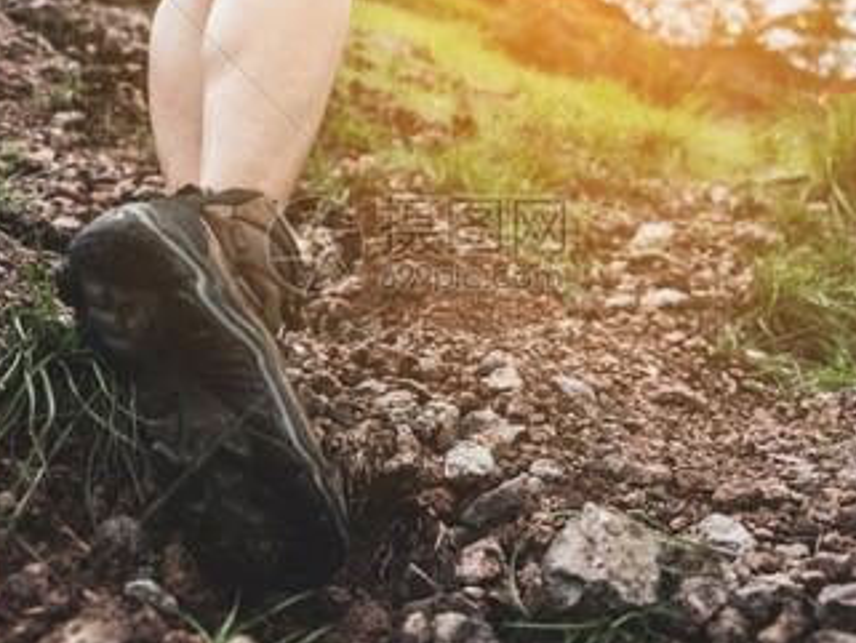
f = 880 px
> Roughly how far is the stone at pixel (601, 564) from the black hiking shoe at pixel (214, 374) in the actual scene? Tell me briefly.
Roughly 28.4cm.
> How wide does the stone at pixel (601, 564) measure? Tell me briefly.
7.9cm wide.
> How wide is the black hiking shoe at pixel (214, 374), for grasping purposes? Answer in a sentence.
It measures about 9.2cm.
